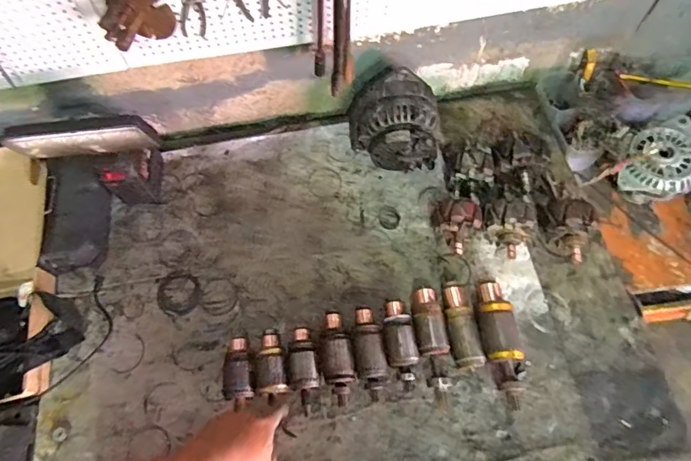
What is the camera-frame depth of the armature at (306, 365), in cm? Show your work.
Opposite edges: (295, 327), (310, 412)
True size across the view ≈ 14.4 cm
Apparent size = √((310 - 295)² + (412 - 327)²) = 86 px
Focal length ≈ 480 px
Distance from the camera = focal length · true size / apparent size = 480 · 14.4 / 86 = 80.4 cm
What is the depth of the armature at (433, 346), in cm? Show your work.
Opposite edges: (420, 287), (445, 405)
True size across the view ≈ 20.1 cm
Apparent size = √((445 - 420)² + (405 - 287)²) = 121 px
Distance from the camera = focal length · true size / apparent size = 480 · 20.1 / 121 = 79.7 cm
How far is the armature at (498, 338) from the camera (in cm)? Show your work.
Opposite edges: (485, 280), (519, 409)
True size across the view ≈ 22.1 cm
Apparent size = √((519 - 485)² + (409 - 280)²) = 133 px
Distance from the camera = focal length · true size / apparent size = 480 · 22.1 / 133 = 79.8 cm
